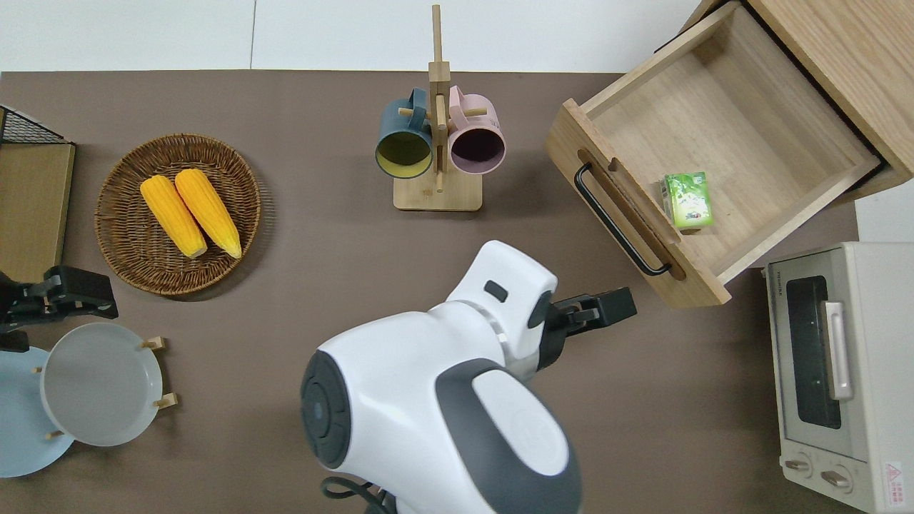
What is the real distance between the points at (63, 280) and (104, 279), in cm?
4.9
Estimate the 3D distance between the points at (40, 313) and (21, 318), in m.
0.013
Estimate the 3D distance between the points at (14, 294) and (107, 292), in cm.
7.3
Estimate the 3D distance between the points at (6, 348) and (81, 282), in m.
0.124
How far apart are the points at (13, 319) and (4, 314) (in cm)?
3.0
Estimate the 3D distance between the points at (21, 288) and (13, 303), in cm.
1.7
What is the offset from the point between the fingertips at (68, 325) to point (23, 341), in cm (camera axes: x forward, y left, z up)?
-0.9, 3.9, -1.5
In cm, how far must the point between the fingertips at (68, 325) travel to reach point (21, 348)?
4.4
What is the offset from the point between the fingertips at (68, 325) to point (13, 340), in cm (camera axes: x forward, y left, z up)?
-2.2, 3.8, -1.1
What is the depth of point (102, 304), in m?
0.473
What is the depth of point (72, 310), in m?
0.463
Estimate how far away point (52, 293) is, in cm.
43.4
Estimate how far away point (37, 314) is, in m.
0.441
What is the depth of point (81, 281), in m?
0.450
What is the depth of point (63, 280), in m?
0.430
